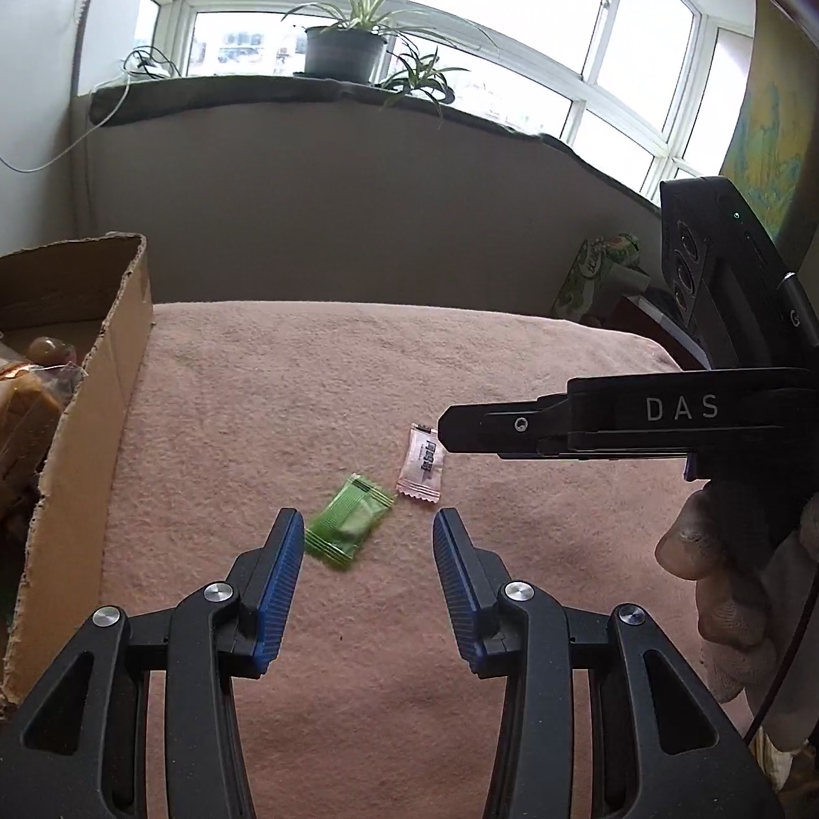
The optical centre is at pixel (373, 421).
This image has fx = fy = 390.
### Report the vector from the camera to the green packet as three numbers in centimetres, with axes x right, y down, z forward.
(-1.3, 4.8, 16.3)

